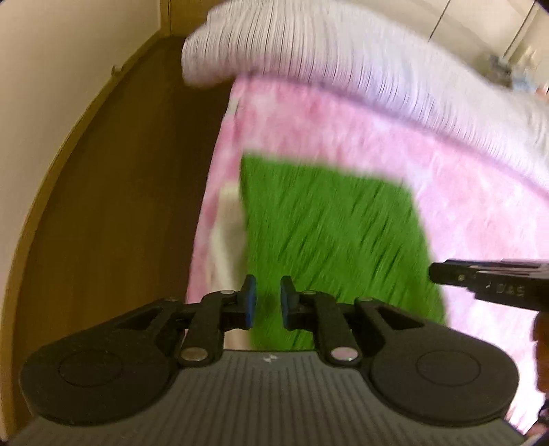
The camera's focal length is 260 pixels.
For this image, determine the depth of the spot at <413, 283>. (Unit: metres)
I'd say 0.204 m.

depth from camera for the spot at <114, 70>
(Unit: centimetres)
The depth is 109.2 cm.

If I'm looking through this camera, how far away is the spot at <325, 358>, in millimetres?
That's 60 mm.

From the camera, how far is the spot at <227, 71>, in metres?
Roughly 0.442 m.

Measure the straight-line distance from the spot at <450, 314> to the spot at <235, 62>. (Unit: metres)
Roughly 0.570 m in a straight line.

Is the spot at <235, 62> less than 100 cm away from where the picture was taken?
yes

